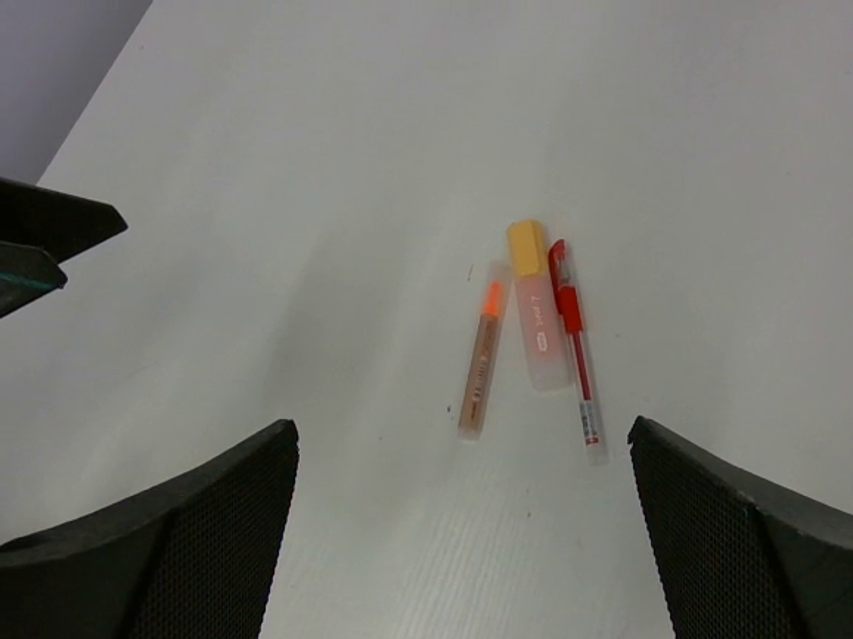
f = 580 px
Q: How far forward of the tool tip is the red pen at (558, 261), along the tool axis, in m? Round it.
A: 0.20 metres
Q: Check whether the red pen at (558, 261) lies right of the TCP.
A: yes
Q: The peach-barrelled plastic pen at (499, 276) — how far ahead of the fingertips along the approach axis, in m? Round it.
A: 0.21 metres
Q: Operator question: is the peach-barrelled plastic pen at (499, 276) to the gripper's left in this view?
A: no
